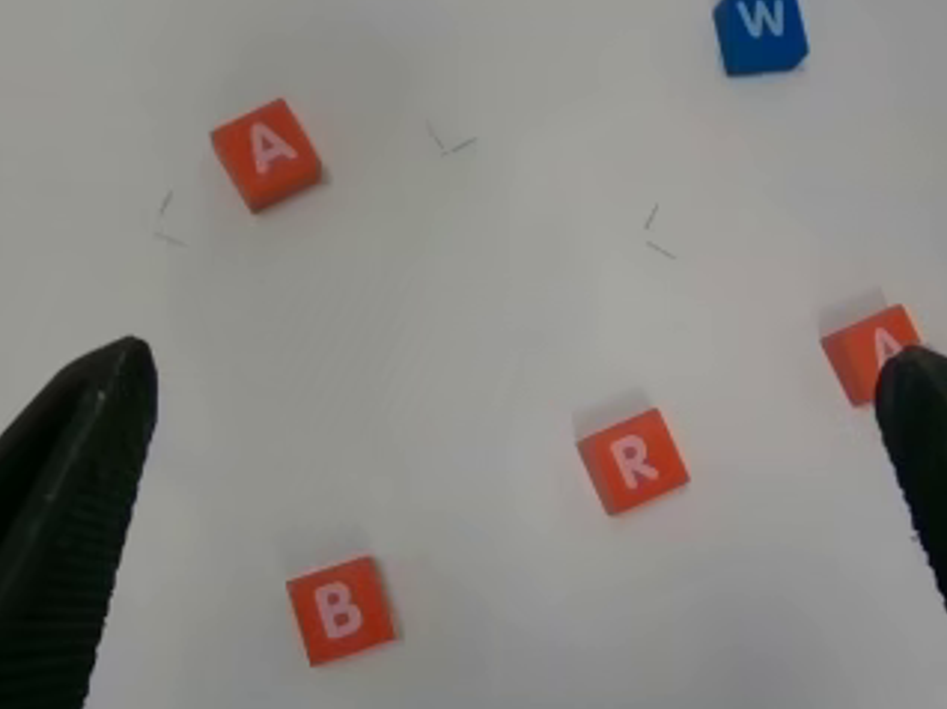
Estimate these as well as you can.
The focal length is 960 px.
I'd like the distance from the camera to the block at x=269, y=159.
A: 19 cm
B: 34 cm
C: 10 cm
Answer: B
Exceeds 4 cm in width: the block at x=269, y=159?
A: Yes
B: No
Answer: B
